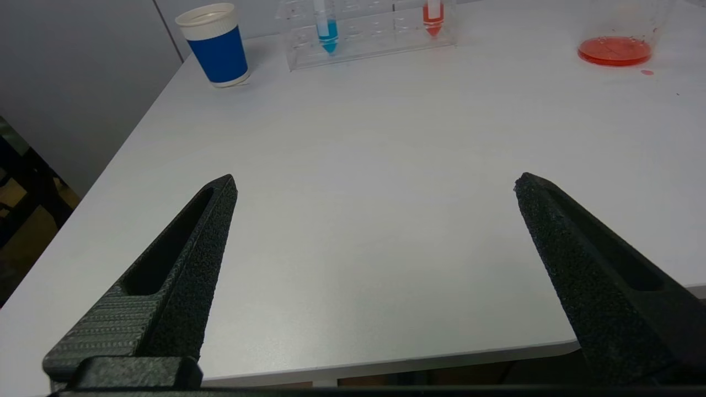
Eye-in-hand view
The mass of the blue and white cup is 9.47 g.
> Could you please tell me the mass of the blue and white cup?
9.47 g
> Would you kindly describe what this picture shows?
Two black gripper fingers reach over a white table holding a blue and white cup, a clear rack with tubes of blue and red liquid, and a clear container with some red liquid in it.
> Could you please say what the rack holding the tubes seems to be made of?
Clear plastic, it seems.
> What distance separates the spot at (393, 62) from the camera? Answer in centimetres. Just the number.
49.2
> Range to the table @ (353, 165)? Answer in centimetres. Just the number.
33.7
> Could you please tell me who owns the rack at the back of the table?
The photo can't show that.
